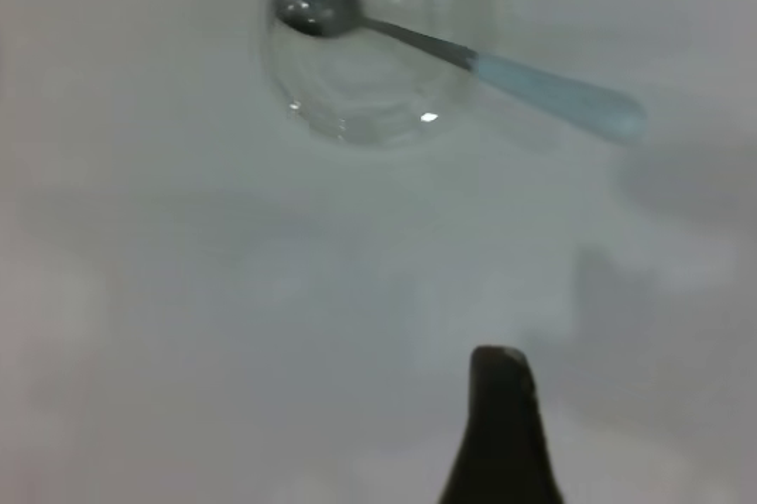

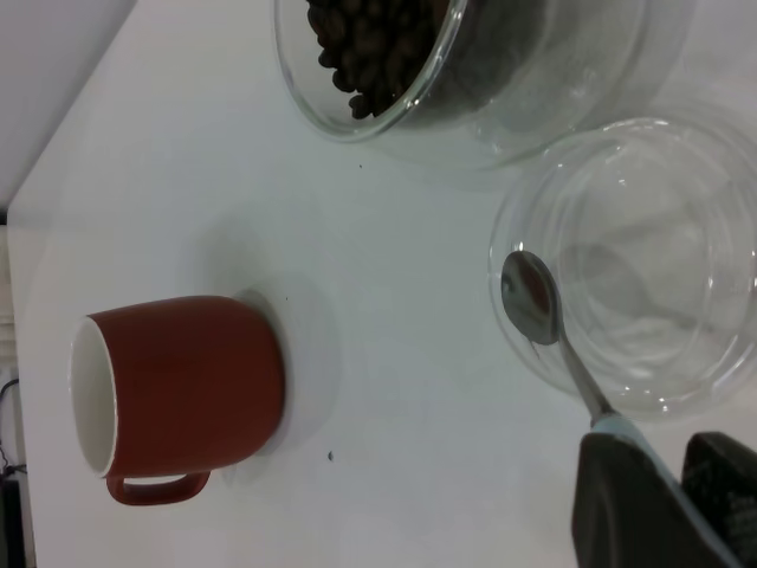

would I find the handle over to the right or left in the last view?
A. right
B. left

B.

